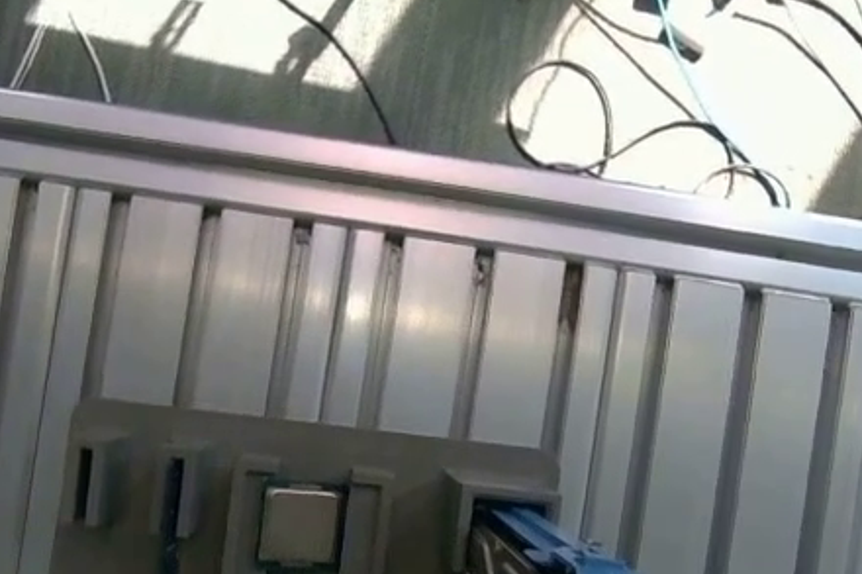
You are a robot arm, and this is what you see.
The square silver processor chip at 300,520 sits 31.6 cm from the camera.
Edge to edge, the square silver processor chip at 300,520 spans 3.1 cm.
